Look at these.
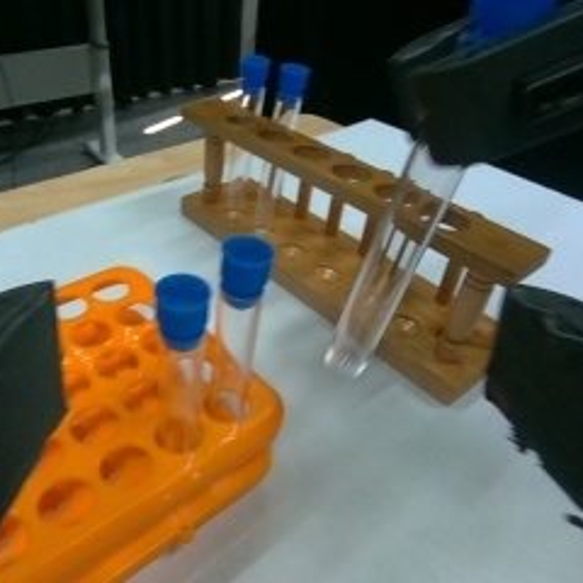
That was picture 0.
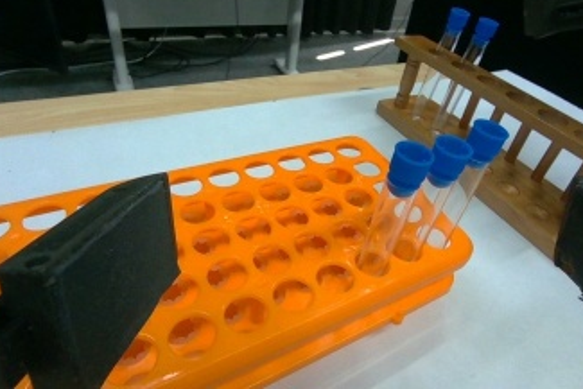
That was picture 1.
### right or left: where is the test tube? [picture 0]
left

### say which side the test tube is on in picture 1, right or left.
right

